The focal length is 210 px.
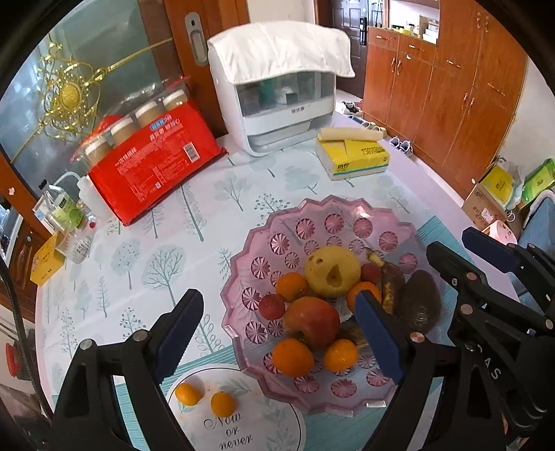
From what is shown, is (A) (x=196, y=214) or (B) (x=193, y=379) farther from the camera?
(A) (x=196, y=214)

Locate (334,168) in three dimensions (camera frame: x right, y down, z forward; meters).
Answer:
(0.110, -0.126, 0.379)

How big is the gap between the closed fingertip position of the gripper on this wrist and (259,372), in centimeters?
11.8

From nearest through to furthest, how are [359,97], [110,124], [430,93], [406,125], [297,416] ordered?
[297,416] → [110,124] → [430,93] → [406,125] → [359,97]

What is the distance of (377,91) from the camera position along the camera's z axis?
1503 mm

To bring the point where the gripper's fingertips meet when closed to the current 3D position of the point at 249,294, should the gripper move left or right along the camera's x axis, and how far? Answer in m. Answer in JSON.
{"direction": "left", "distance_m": 0.032}

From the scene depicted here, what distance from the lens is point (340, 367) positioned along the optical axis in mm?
192

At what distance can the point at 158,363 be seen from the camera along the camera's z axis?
2.38 inches

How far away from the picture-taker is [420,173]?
40.1 cm

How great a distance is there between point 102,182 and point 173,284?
25.9 centimetres

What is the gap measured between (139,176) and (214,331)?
329mm

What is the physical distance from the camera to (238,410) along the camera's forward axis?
207 millimetres

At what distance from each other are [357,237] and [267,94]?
1.030 feet

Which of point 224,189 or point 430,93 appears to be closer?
point 224,189

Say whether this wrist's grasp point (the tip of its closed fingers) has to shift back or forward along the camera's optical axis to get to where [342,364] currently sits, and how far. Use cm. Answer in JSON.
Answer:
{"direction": "forward", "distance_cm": 6.1}

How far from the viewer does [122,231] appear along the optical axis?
0.396m

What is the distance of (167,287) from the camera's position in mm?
315

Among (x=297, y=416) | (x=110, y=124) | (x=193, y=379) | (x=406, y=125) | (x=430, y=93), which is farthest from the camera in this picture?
(x=406, y=125)

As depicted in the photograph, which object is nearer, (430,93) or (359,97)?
(430,93)

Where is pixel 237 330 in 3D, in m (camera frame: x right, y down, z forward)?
(-0.041, 0.103, 0.212)

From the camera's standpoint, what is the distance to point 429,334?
183mm

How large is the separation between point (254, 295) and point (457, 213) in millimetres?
440

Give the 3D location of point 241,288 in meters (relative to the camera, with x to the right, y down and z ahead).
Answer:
(-0.042, 0.063, 0.247)

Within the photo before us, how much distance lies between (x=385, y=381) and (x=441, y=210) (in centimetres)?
35.1

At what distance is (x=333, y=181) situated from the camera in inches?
15.91

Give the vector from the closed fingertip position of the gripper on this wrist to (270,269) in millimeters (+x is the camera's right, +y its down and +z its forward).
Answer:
(-7, 11, 149)

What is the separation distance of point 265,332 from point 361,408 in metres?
0.143
